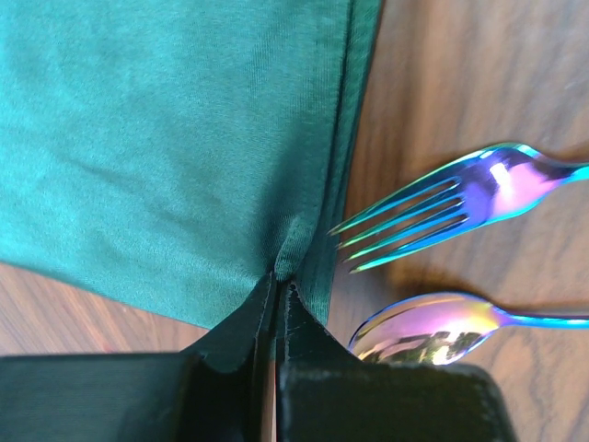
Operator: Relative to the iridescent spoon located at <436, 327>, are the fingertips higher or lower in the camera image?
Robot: higher
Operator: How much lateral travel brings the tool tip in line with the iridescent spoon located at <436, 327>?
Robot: right: 5.7 cm
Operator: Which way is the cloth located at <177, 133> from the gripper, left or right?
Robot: left
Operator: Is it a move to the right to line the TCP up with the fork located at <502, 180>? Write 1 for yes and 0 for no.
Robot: 1
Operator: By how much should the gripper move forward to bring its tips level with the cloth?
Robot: 2.6 cm
